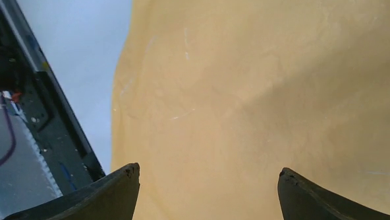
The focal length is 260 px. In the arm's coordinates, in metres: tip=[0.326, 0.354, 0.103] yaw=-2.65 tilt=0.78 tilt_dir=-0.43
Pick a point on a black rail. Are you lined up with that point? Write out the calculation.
Black rail: pixel (39, 114)
Going straight down, the gripper lands at: (259, 138)
Gap right in the picture ~ -0.358 m
Gap up in the picture ~ -0.016 m, ignoring height (the point only appears above the landing spot because of the viewpoint)
Picture right, in the arm's axes = (cos(yaw), sin(yaw)) = (cos(-2.65), sin(-2.65)) = (-0.882, -0.472)
Picture up, in the arm's axes = (-sin(yaw), cos(yaw)) = (0.472, -0.882)
Move = gap right * picture right + gap up * picture up = -0.358 * (-0.882, -0.472) + (-0.016) * (0.472, -0.882) = (0.308, 0.183) m
New position = tip + move = (0.326, 0.354) + (0.308, 0.183) = (0.634, 0.537) m
Distance to move = sqrt(0.308**2 + 0.183**2) = 0.358 m
Lined up (within 0.02 m)? 0.358 >= 0.02, so no
